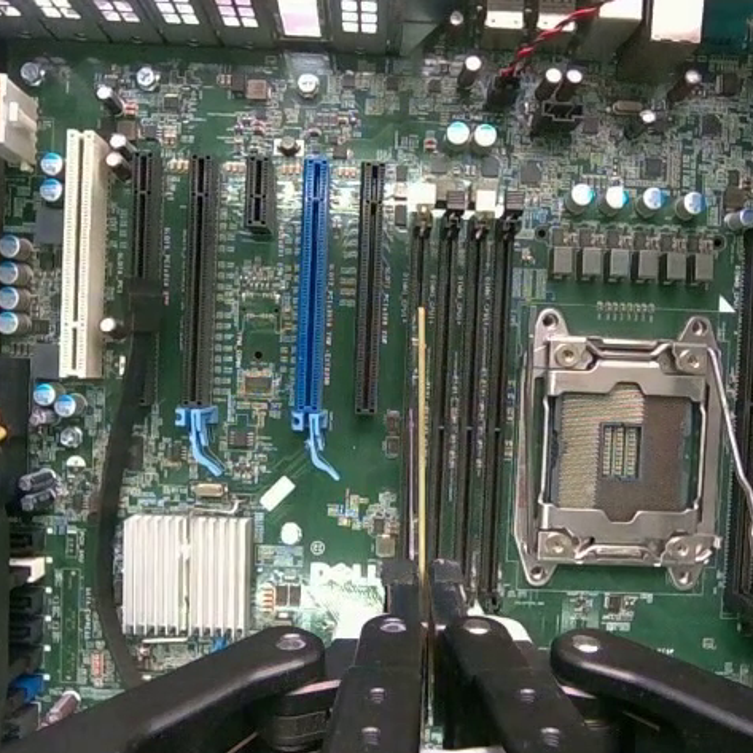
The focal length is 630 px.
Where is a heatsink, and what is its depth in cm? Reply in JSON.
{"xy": [183, 564], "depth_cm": 22.7}
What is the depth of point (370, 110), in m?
0.230
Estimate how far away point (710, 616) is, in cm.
23.7
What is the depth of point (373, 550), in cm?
23.4
